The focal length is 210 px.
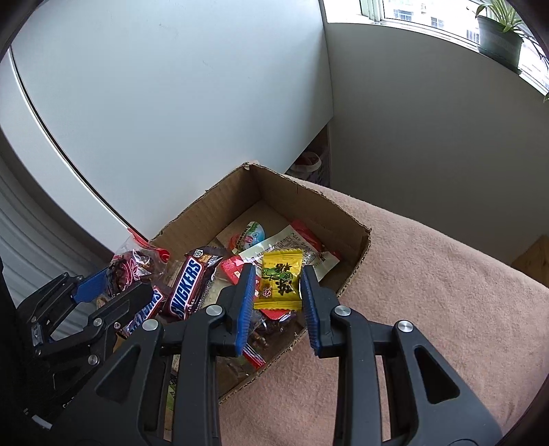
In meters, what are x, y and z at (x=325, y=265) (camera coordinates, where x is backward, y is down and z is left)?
(-0.191, 0.046, -0.047)

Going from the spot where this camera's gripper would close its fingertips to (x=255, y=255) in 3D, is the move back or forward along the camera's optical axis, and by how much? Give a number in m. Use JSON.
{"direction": "forward", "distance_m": 0.075}

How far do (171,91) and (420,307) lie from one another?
0.369 meters

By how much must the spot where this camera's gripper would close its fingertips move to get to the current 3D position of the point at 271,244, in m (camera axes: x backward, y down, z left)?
(-0.088, -0.007, 0.006)

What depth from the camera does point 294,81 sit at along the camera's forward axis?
1.296 feet

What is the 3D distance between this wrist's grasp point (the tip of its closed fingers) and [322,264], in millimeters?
75

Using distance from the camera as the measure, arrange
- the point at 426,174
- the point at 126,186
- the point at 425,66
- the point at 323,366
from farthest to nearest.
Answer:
the point at 426,174 > the point at 425,66 > the point at 126,186 > the point at 323,366

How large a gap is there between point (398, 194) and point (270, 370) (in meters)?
0.738

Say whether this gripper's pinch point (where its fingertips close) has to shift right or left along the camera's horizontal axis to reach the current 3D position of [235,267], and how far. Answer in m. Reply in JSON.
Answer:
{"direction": "left", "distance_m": 0.039}

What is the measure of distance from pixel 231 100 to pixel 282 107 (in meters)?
0.147

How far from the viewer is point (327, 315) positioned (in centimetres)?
7.6

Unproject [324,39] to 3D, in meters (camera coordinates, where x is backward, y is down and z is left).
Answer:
(-0.413, -0.481, -0.131)

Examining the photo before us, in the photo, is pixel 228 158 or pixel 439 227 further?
pixel 439 227

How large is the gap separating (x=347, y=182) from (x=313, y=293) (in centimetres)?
79.2

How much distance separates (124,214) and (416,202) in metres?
0.837

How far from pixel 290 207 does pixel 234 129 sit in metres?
0.178

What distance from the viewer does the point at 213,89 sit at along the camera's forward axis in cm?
25.5

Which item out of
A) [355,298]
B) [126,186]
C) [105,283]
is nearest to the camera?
[105,283]

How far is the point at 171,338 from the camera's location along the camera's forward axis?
0.205 feet

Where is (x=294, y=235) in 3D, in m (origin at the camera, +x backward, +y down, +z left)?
(-0.227, 0.020, -0.020)

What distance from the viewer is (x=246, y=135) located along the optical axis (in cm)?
34.8

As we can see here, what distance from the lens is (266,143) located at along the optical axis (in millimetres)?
402

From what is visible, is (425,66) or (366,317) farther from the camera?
(425,66)

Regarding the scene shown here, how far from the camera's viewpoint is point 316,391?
0.450ft

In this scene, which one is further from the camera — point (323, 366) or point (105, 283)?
point (323, 366)

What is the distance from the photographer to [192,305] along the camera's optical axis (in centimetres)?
15.0

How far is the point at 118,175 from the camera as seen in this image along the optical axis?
19.0 cm
